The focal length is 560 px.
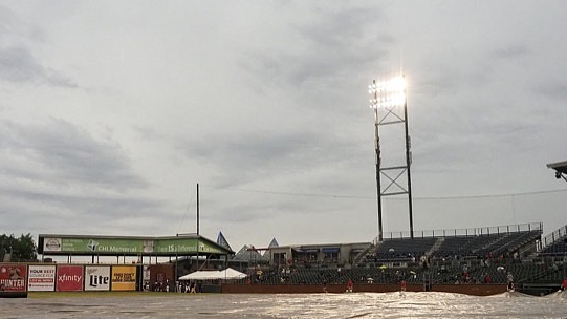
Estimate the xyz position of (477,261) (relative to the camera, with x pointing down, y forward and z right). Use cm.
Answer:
(886, 4953, 1668)

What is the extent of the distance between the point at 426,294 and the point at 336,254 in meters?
39.9

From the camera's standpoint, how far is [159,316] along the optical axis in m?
16.9

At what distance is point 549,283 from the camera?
128ft

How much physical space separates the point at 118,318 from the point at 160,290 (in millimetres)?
45597

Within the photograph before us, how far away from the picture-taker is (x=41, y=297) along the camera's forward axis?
40.7 m

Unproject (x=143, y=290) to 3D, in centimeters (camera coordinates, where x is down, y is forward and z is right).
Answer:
(1466, 6179, -1578)

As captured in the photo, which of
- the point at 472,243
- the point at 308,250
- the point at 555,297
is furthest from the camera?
the point at 308,250

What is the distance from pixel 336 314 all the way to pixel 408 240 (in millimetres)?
47866

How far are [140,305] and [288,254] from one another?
53.9 meters

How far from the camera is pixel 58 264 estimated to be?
5706 cm

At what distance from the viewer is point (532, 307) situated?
21.9m

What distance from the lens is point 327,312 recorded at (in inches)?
766

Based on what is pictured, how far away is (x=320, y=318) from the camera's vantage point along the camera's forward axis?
1694 cm

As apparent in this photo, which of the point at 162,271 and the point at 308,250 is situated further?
the point at 308,250

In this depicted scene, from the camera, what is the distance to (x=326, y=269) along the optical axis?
190 feet

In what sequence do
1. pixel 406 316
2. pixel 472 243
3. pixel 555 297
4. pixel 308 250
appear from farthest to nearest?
pixel 308 250 > pixel 472 243 > pixel 555 297 > pixel 406 316

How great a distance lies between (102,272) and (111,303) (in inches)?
1372

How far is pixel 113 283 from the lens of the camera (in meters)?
59.9

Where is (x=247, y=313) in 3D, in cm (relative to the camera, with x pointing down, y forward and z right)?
(521, 1886, -121)

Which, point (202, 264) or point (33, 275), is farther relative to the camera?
point (202, 264)

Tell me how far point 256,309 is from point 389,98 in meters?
47.1

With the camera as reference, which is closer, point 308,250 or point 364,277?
point 364,277
